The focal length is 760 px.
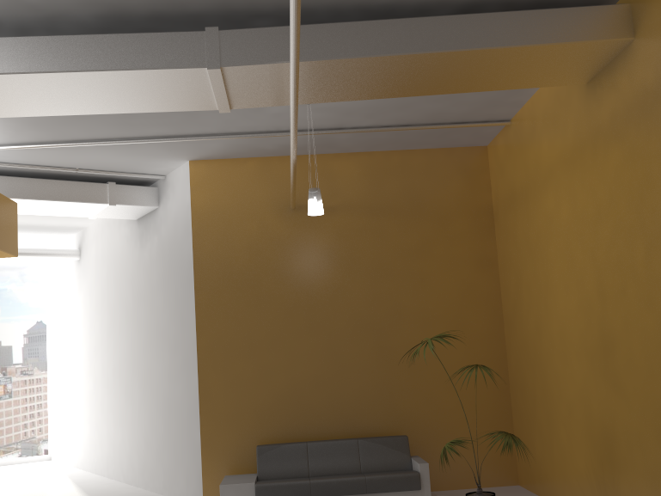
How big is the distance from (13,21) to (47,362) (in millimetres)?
11953

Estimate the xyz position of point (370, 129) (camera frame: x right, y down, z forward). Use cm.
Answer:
(49, -143, 921)

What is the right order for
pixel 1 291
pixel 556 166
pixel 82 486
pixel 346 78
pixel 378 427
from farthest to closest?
pixel 1 291 > pixel 82 486 > pixel 378 427 > pixel 556 166 > pixel 346 78

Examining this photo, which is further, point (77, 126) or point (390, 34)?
point (77, 126)

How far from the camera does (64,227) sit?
14133 millimetres

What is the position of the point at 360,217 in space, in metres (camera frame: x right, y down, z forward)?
(0.40, -0.40, 10.19)

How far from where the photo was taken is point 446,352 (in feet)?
32.7

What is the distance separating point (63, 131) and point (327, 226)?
138 inches

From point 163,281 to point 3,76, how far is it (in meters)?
5.37

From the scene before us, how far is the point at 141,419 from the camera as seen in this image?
1150cm

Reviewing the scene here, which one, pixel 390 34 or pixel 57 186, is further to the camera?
pixel 57 186

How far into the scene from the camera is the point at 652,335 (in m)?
5.98

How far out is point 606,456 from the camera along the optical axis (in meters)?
6.99

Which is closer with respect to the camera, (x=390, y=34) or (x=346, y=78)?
(x=390, y=34)

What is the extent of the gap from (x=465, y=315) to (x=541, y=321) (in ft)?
5.20

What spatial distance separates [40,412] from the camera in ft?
53.2

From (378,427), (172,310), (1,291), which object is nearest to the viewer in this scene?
(378,427)

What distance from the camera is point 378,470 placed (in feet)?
30.2

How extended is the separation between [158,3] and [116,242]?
7501mm

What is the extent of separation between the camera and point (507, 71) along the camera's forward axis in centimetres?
651

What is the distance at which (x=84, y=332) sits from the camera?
46.6 feet

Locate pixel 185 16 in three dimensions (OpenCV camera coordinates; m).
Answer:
(-1.15, -1.83, 6.04)

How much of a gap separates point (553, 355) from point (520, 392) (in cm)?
143
